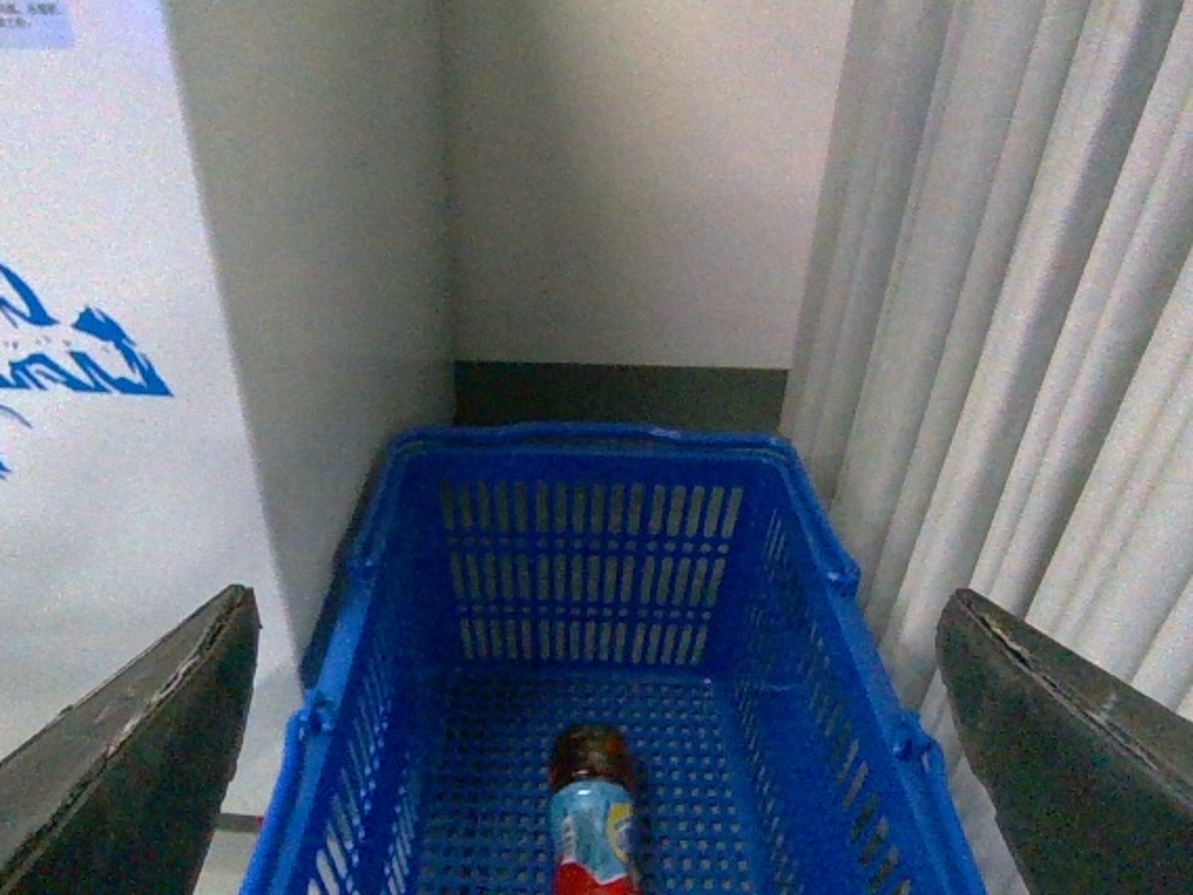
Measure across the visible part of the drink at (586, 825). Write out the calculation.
Actual span ≈ 5.9 cm
Edge pixels: (552, 826), (632, 824)
Apparent span = √((632 - 552)² + (826 - 824)²) = 80 px
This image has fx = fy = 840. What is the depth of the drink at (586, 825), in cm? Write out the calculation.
Distance from the camera = focal length × actual span / apparent span = 840 × 5.9 / 80 = 62.0 cm
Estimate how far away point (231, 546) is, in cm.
46.1
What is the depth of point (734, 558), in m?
0.71
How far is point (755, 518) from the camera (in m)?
0.68
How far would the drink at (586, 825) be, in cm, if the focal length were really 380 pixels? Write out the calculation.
Distance from the camera = focal length × actual span / apparent span = 380 × 5.9 / 80 = 28.0 cm
